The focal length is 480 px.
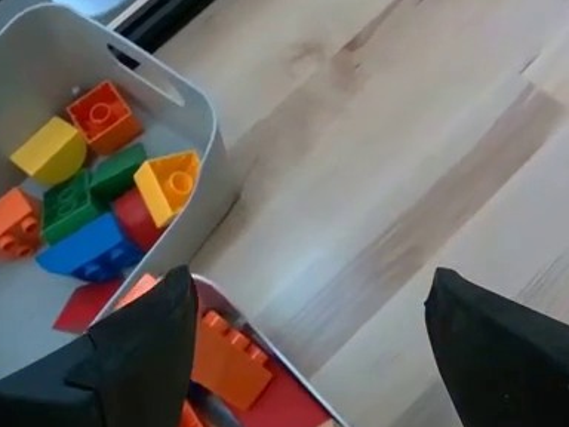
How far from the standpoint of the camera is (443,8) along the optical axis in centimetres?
31.4

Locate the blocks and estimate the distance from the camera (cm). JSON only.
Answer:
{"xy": [86, 203], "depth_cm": 25.9}

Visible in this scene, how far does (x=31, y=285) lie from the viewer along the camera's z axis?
0.929ft

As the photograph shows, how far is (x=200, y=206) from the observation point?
0.794 feet

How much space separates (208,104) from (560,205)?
7.76 inches

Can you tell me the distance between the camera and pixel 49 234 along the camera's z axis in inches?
10.15

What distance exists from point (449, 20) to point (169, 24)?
0.186 m

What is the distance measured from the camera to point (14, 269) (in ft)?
0.942

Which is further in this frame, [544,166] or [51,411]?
[544,166]

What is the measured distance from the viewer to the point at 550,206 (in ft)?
0.875

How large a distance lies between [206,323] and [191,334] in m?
0.090

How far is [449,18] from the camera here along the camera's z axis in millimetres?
311

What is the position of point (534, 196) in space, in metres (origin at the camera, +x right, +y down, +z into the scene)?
(0.138, -0.009, 0.269)

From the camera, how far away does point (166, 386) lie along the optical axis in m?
0.081

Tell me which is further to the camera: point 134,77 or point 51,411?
point 134,77

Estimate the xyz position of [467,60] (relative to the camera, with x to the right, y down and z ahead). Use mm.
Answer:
(113, -95, 300)

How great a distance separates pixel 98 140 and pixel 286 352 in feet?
0.539

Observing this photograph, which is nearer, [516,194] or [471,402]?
[471,402]
